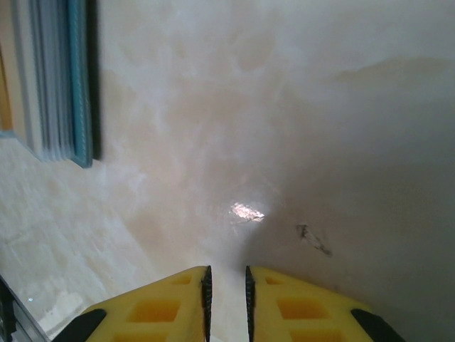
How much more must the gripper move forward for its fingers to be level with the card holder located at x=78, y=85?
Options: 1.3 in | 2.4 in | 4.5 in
2.4 in
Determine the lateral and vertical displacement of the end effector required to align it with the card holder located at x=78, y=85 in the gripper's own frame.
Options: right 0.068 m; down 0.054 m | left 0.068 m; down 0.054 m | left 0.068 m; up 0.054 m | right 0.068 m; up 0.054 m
left 0.068 m; up 0.054 m
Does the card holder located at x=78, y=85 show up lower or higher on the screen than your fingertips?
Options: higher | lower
higher
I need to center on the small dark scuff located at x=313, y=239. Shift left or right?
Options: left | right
right
